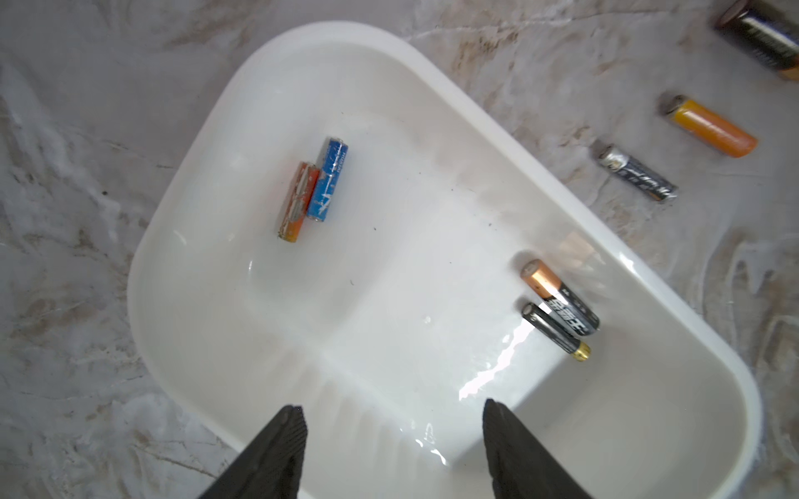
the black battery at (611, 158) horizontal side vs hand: right
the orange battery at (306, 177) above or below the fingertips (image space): above
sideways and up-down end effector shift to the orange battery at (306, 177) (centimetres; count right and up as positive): [-4.9, 5.6]
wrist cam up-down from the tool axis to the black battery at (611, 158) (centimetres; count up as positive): 6.6
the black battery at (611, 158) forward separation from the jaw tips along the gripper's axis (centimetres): 8.9
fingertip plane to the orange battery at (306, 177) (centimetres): 9.6
